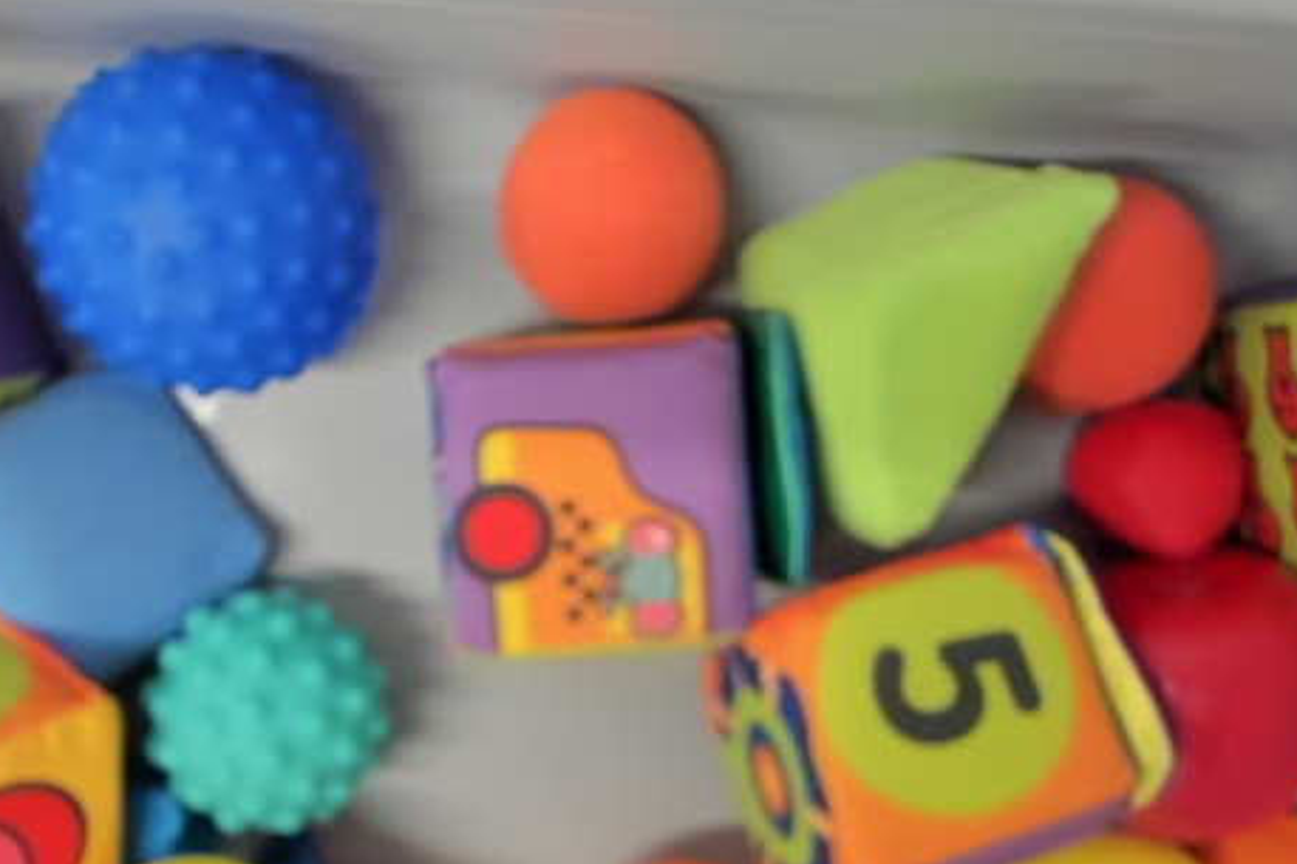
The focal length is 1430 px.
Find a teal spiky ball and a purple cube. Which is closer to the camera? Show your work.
Teal spiky ball: pixel (264, 709), depth ≈ 38.2 cm
Purple cube: pixel (590, 488), depth ≈ 34.6 cm
Comparison: 34.6 < 38.2
Answer: purple cube
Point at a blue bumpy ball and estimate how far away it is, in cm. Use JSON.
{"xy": [202, 216], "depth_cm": 33.4}
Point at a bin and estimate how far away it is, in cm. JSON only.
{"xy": [505, 26], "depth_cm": 33.0}
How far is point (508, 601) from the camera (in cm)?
35.4
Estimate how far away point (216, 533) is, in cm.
41.4
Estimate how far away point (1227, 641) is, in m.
0.371
